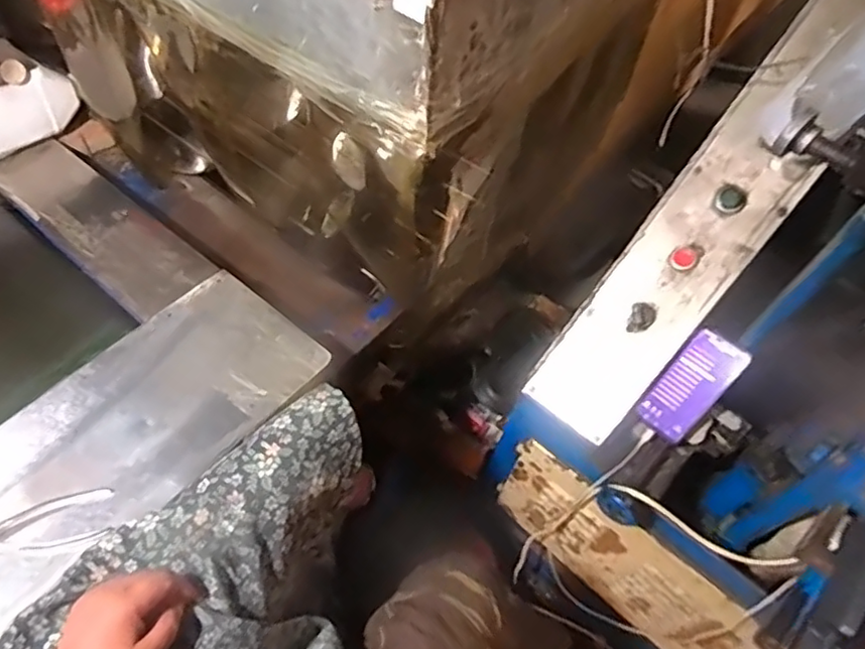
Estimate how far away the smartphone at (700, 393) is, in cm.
84.7
